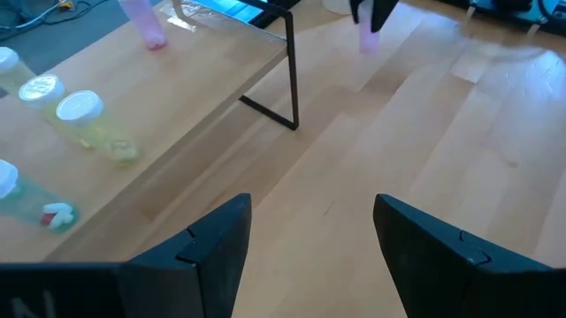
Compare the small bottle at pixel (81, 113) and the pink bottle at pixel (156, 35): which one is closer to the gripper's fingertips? The small bottle.
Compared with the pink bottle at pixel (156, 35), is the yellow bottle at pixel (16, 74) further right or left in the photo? Left.
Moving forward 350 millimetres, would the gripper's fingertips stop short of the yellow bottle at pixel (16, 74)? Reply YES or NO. NO.
